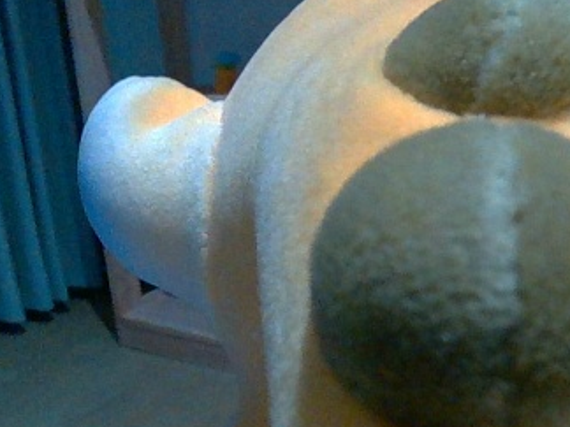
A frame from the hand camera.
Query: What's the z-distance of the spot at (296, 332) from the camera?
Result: Approx. 8.7 cm.
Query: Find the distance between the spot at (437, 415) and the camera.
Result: Approx. 7.3 cm.
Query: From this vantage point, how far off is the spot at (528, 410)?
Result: Approx. 7.0 cm.
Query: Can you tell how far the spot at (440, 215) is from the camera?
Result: Approx. 7.3 cm.
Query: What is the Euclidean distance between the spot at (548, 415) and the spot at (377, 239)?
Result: Approx. 2.6 cm.
